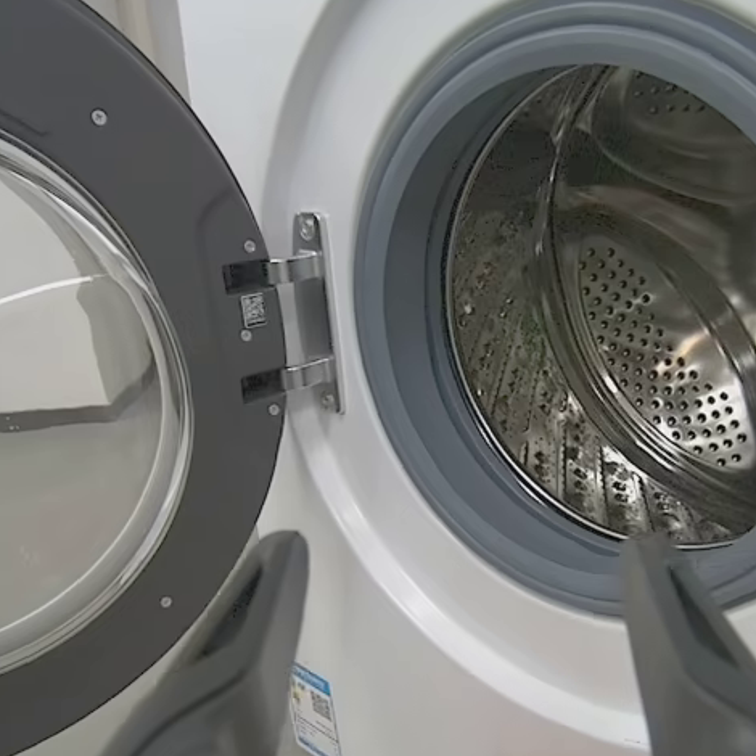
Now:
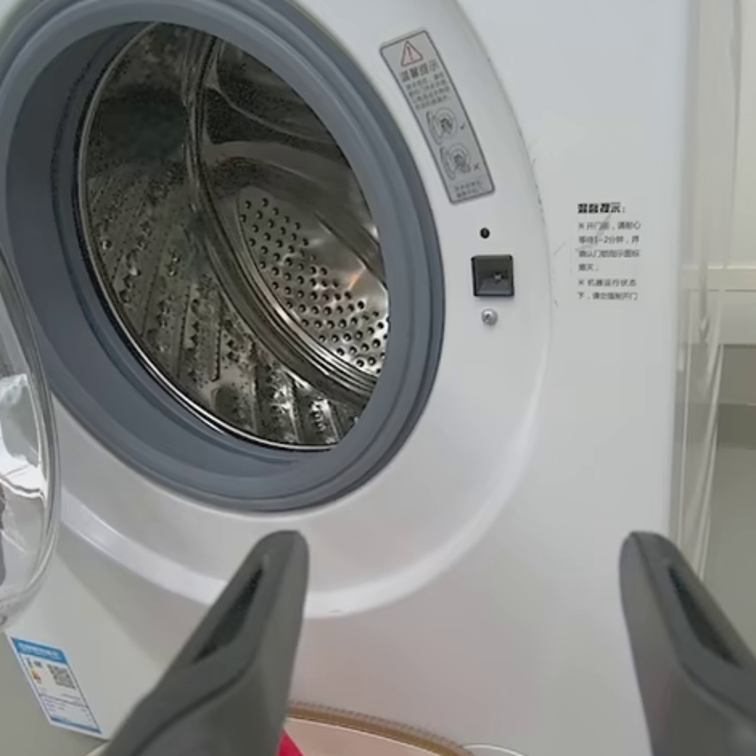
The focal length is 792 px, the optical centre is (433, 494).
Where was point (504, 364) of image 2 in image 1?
out of view
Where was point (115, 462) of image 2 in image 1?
[430, 516]
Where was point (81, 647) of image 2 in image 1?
[346, 684]
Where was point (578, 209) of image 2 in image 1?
out of view
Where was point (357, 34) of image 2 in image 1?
out of view
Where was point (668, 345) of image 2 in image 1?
out of view
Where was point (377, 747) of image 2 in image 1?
out of view
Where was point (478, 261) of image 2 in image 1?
out of view
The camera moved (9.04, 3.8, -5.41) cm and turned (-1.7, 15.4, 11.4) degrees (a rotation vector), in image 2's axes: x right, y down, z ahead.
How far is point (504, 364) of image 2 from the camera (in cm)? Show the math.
In image 1: out of view, so can't triangulate
Estimated depth ≈ 43.9 cm
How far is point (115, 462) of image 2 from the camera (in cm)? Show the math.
In image 1: (430, 516)
Lens distortion: small
With the camera's turn undone = (430, 516) rotated by (1.7, -15.4, -11.4) degrees = (215, 515)
Parallax in x = 215 − 115 = 100 px
Pixels from centre = 215 − 433 = -218 px
Depth = (focal length × move right − pixels from centre × move ahead) / parallax = (792 × 9.04 − (-218) × (-5.41)) / 100 = (7159.68 − 1179.38) / 100 = 5980.3 / 100 = 59.8 cm
